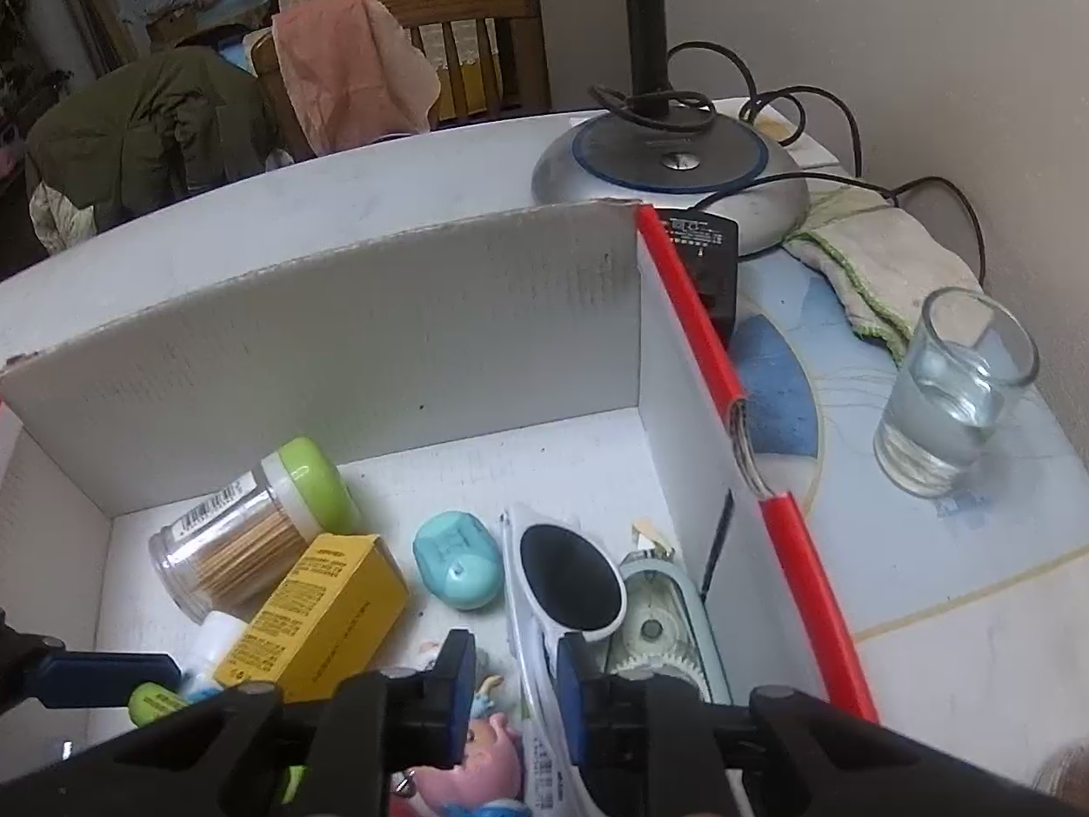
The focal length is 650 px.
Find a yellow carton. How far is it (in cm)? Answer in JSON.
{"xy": [334, 609], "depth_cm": 20.9}
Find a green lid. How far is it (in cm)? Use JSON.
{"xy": [310, 468], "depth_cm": 23.7}
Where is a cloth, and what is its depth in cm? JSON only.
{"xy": [357, 83], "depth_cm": 85.3}
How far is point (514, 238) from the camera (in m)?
0.211
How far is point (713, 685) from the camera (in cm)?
20.4
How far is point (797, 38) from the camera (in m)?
0.472
